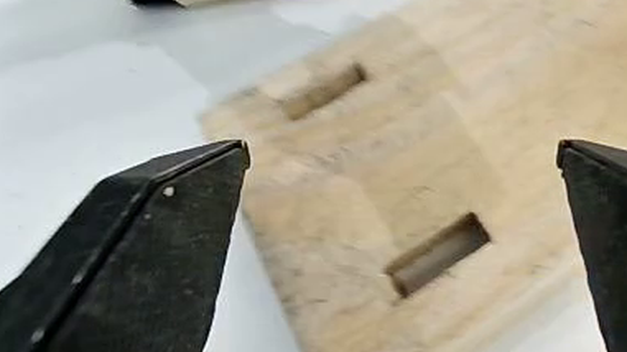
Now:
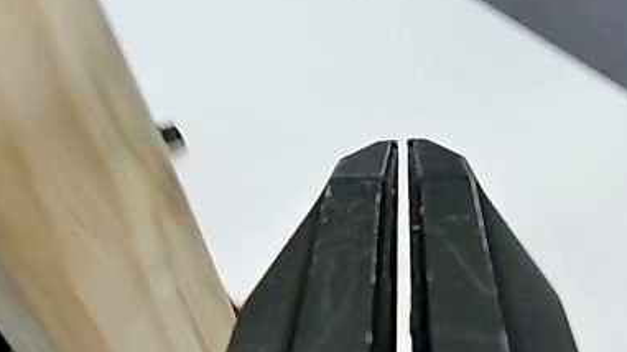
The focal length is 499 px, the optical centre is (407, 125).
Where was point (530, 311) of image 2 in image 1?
on the gripper
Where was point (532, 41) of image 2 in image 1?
out of view
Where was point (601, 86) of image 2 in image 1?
out of view
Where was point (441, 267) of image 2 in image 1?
on the gripper
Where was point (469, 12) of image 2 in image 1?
out of view
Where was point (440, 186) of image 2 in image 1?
on the gripper
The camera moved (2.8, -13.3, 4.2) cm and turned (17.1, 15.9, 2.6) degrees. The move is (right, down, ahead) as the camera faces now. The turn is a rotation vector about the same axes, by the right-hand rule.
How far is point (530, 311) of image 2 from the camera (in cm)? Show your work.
Same point in image 1: it moves with the camera, so can't triangulate
Depth by eye ≈ 6.0 cm
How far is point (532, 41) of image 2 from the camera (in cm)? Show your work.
Same point in image 1: out of view, so can't triangulate
Depth by eye ≈ 50.3 cm
